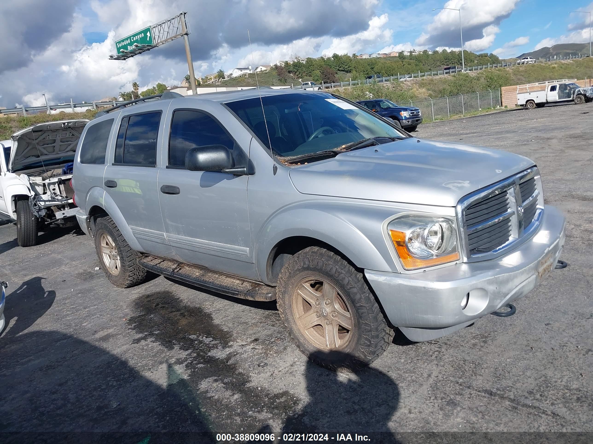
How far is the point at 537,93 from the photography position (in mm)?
32406

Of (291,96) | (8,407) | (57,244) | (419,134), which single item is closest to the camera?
(8,407)

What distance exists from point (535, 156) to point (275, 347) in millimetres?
9473

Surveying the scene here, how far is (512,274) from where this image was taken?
2748 millimetres

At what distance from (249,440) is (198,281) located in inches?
69.4

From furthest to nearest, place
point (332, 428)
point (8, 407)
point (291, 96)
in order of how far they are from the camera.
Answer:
point (291, 96), point (8, 407), point (332, 428)

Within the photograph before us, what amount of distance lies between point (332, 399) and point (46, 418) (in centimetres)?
189

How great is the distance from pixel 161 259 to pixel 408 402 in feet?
9.96

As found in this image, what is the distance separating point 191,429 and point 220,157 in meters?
1.82

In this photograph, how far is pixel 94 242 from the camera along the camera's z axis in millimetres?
5715

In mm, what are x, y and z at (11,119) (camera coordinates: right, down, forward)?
(-22511, -8116, 37375)

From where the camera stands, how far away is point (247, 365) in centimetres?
347

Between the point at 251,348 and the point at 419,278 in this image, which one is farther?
the point at 251,348

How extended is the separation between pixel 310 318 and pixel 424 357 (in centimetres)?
83

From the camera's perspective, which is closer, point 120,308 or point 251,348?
point 251,348

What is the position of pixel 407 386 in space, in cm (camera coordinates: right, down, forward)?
(70, 104, 298)

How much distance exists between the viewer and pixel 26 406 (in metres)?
3.28

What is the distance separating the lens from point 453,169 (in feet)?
9.84

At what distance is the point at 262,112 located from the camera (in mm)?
3877

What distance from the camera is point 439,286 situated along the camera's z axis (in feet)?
8.50

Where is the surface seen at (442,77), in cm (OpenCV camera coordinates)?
(2054, -2038, 6656)

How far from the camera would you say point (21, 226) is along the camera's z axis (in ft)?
27.3

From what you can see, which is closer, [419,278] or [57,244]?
[419,278]
